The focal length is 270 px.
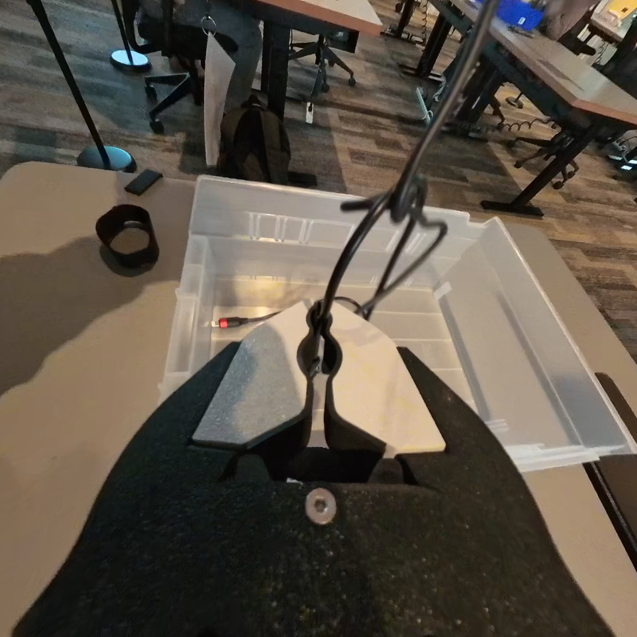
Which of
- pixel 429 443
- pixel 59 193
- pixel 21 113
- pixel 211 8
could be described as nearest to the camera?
pixel 429 443

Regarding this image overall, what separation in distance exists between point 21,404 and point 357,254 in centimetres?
29.7

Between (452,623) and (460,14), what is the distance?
11.749 ft

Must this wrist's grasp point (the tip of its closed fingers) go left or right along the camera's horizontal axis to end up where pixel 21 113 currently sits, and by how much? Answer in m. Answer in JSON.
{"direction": "left", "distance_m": 1.561}

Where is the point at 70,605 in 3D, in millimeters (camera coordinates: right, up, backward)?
(-38, -44, -41)

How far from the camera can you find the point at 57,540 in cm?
16.3

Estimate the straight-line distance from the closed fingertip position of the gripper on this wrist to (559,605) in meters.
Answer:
0.121

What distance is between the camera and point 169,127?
161.0 centimetres

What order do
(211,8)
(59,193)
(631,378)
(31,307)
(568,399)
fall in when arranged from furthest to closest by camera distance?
1. (211,8)
2. (631,378)
3. (59,193)
4. (31,307)
5. (568,399)

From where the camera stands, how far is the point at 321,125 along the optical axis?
6.706ft

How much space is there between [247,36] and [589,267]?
8.404 ft

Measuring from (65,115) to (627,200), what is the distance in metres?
4.639

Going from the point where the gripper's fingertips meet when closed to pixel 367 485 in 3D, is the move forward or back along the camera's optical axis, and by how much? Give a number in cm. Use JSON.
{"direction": "back", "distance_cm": 9.1}

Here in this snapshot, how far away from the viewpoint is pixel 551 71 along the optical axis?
5.009 ft

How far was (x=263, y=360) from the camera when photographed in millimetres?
89

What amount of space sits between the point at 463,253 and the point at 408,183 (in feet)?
0.723

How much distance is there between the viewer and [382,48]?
3300mm

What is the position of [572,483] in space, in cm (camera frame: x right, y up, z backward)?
(24.2, -15.7, -25.5)

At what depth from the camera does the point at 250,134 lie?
1.271 m

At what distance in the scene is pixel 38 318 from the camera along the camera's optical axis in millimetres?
222

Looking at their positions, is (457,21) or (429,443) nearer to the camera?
(429,443)

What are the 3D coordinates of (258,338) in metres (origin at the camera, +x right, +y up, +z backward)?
(-0.022, -0.007, -0.098)

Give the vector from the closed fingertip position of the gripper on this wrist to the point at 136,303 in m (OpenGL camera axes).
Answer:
(-0.169, 0.006, -0.103)

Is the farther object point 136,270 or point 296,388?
point 136,270

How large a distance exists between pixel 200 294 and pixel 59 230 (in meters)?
0.185

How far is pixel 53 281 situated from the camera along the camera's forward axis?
240 millimetres

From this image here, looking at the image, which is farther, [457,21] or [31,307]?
[457,21]
